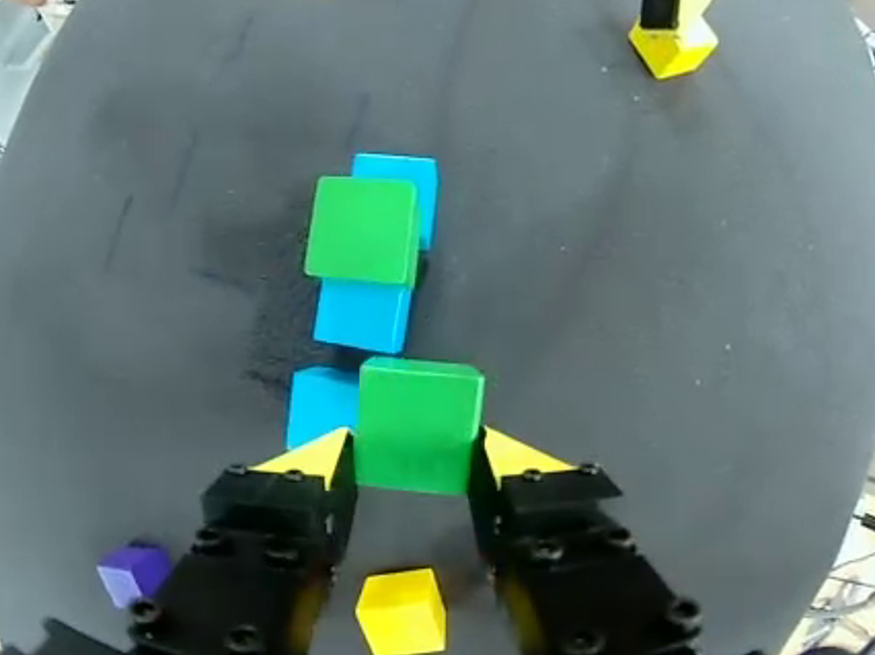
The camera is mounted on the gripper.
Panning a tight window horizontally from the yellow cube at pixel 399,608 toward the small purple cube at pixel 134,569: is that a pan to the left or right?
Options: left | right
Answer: left
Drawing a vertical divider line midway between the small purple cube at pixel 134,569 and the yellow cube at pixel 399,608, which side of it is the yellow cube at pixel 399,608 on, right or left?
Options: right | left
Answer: right
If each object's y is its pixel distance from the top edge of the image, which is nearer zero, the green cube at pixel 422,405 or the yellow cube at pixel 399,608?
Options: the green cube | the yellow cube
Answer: the green cube
